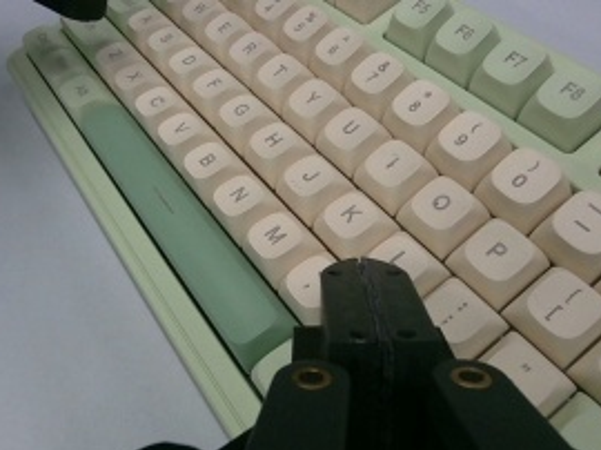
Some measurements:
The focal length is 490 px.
Does the green space bar located at (241, 306) fit in 39 millimetres of space side to side? Return a boolean. Answer: True
